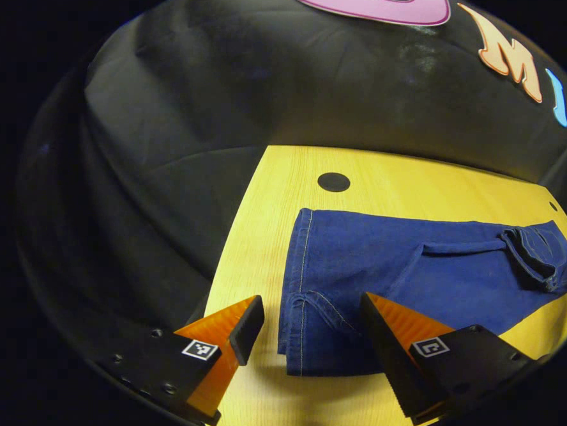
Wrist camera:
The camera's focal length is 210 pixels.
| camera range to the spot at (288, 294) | 18.5 cm |
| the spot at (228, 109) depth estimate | 35.4 cm |
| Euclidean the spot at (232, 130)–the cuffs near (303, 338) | 42.8 cm |
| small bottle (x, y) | No small bottle in this image |
